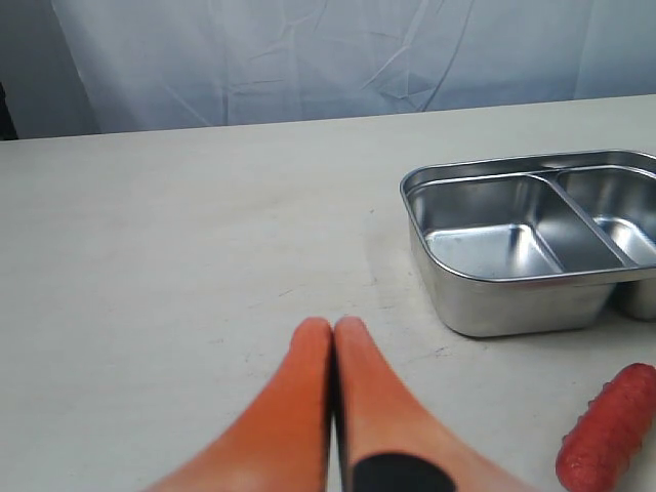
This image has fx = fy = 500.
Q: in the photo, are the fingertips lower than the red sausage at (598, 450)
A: No
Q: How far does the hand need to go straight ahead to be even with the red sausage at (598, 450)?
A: 3.6 inches
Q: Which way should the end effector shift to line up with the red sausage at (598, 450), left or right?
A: Right
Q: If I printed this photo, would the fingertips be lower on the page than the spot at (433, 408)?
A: No
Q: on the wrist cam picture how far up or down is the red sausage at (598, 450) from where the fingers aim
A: 4.6 inches down
